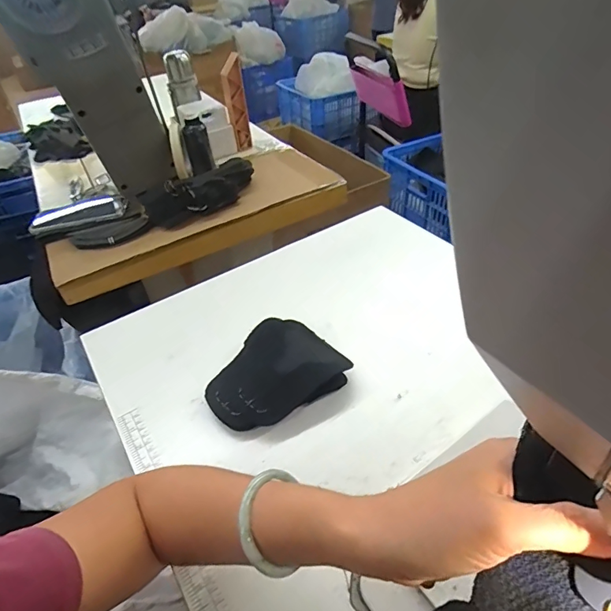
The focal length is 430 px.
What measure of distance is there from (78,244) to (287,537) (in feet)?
2.133

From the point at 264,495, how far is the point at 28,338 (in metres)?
0.984

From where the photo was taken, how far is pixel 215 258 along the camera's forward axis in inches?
30.79

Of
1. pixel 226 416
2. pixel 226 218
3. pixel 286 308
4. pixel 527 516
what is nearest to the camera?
pixel 527 516

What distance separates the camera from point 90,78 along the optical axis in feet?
2.165

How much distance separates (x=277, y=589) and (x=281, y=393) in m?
0.173

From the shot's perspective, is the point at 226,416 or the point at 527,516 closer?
the point at 527,516

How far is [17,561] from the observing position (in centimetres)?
23.6

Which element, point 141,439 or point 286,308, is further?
point 286,308

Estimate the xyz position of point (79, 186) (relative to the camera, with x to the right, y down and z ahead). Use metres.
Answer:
(-0.488, -0.258, 0.922)

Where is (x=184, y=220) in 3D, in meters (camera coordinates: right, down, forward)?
(-0.208, -0.147, 0.734)

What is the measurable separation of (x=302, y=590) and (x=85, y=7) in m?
0.710

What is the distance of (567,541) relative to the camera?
0.176 meters

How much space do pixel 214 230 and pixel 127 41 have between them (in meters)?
0.328

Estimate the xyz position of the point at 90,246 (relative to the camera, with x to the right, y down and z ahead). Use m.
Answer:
(-0.358, -0.099, 0.711)

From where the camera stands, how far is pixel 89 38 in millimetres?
634

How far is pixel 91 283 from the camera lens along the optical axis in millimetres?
687

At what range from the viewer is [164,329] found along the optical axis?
1.845ft

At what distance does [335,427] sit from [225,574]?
0.168m

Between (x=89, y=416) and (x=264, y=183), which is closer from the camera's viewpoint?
(x=89, y=416)

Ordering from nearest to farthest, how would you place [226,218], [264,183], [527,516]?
[527,516] < [226,218] < [264,183]

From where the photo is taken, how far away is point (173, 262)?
0.742 meters

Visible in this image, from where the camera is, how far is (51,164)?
1.018 meters
